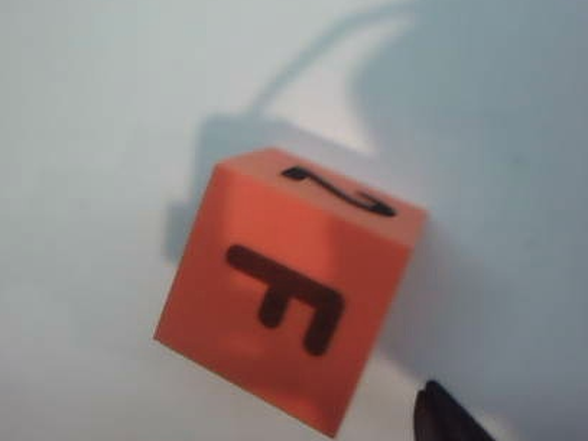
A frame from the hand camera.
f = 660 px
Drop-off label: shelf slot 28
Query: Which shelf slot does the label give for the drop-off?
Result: The label gives shelf slot 28.
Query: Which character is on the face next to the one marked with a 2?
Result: F
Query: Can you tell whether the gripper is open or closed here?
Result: No, can't tell
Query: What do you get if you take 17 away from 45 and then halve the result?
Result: 14
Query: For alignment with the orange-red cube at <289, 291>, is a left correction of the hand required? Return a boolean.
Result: false
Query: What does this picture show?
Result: An orange-red cube with dark characters on its faces sits on a pale surface, with shadows around it and a dark pointed tip at the bottom edge.
